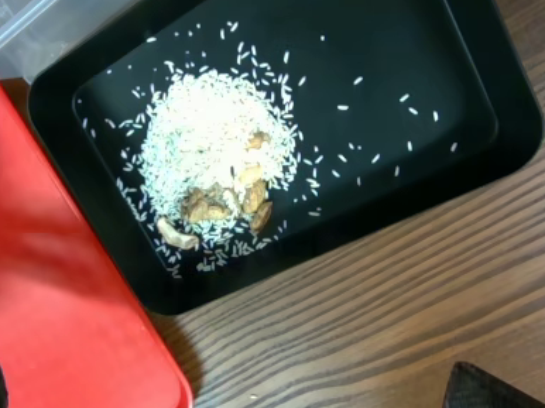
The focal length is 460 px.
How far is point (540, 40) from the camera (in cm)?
26.0
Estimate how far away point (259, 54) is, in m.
0.29
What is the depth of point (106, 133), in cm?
33.5
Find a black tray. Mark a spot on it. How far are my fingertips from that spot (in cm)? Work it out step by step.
Where the fingertips would meet: at (223, 382), depth ~ 9.5 cm
Black tray: at (405, 17), depth ~ 27.1 cm
Ahead = object depth - fingertip depth = 27.1 - 9.5 = 17.6 cm
Right of the fingertips ~ 10.8 cm
Down from the fingertips ~ -15.2 cm
Distance = sqrt(ahead**2 + right**2 + down**2) = sqrt(17.6**2 + 10.8**2 + (-15.2)**2) = 25.6 cm
